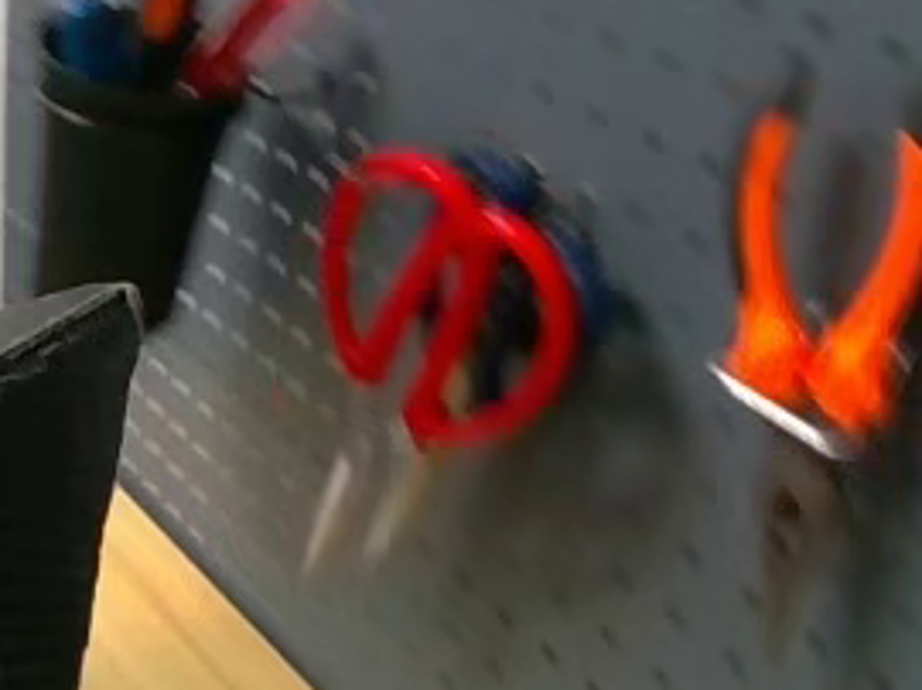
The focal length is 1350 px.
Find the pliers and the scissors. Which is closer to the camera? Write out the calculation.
Pliers: pixel (821, 387), depth: about 32.5 cm
Scissors: pixel (479, 251), depth: about 40.8 cm
Depths: 32.5 < 40.8
Answer: pliers
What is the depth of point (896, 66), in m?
0.349
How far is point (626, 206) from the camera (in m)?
0.426
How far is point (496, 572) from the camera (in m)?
0.524
